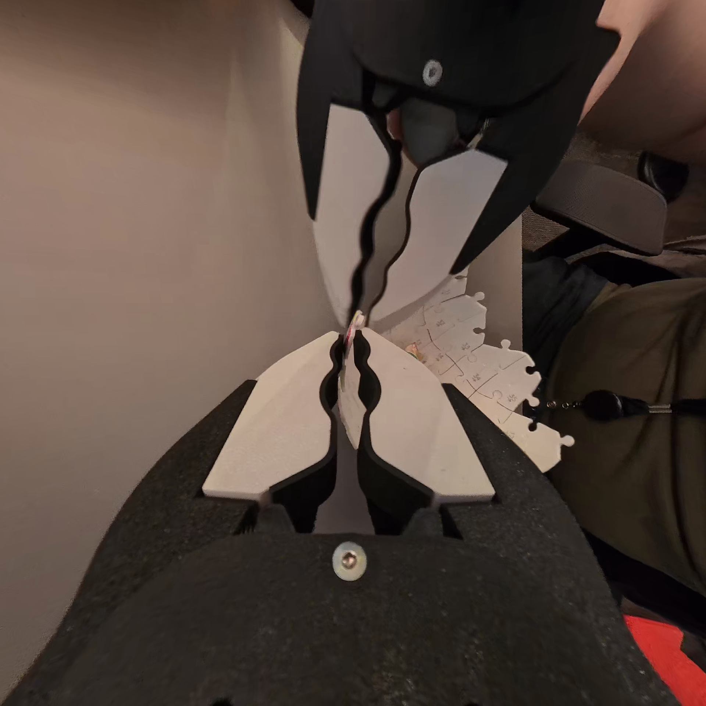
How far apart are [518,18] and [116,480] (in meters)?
0.261

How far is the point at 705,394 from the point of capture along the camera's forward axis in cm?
25.5

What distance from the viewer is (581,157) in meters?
1.175

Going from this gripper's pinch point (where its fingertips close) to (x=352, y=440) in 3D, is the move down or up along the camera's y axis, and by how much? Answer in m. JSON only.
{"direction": "down", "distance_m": 0.054}

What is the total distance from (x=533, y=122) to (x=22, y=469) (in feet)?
0.918

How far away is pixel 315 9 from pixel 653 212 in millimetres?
566

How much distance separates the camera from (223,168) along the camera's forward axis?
0.617 feet

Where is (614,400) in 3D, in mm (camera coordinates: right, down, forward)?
(260, 47, 294)

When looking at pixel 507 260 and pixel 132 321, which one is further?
pixel 507 260

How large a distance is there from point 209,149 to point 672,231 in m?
1.831

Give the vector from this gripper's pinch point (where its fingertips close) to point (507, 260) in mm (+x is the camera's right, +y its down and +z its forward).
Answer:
(125, -65, 94)

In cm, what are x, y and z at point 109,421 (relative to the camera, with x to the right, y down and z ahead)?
(-14.1, 3.9, 17.1)

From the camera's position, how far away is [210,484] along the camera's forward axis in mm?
64

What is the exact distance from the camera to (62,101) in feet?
0.551

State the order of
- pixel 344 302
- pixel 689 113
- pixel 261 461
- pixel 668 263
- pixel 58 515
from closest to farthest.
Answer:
1. pixel 261 461
2. pixel 344 302
3. pixel 58 515
4. pixel 689 113
5. pixel 668 263

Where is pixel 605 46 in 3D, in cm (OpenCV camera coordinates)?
(6.8, -8.2, 7.9)

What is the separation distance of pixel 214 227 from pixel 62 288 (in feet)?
0.294

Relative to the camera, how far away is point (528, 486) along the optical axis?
0.066 m

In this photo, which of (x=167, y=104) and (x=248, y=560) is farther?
(x=167, y=104)

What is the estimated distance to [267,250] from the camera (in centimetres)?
19.4

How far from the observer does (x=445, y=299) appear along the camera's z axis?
0.190 meters

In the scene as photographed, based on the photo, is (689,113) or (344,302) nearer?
(344,302)

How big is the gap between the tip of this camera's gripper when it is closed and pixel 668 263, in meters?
0.578

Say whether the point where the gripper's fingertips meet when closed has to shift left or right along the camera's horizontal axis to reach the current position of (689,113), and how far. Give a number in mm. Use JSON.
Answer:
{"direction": "right", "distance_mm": 220}

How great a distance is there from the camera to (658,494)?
0.892ft

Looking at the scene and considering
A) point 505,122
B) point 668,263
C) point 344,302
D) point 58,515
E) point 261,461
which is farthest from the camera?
point 668,263
